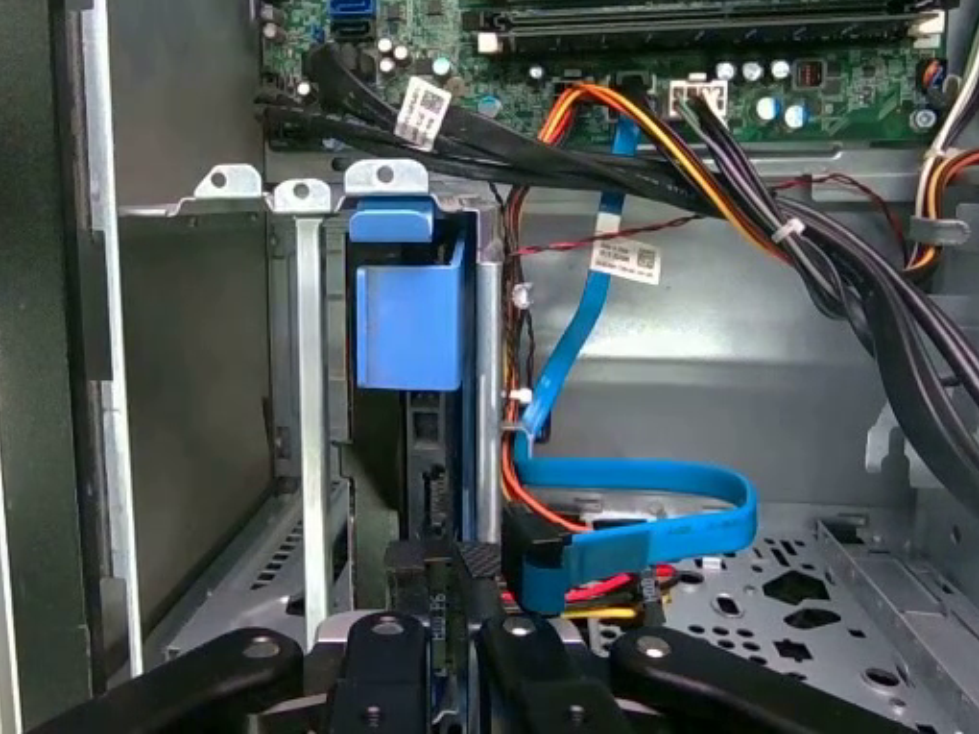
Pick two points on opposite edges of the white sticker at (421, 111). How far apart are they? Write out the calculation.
Actual size ≈ 1.8 cm
Opposite edges: (410, 141), (432, 85)
Apparent size = √((432 - 410)² + (141 - 85)²) = 60 px
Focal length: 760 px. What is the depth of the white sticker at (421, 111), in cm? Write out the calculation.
Depth = focal length · actual size / apparent size = 760 · 1.8 / 60 = 22.8 cm
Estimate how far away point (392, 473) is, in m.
0.17
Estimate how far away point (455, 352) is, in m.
0.16
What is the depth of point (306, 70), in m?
0.26
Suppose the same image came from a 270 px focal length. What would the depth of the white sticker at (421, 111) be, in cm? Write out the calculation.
Depth = focal length · actual size / apparent size = 270 · 1.8 / 60 = 8.1 cm
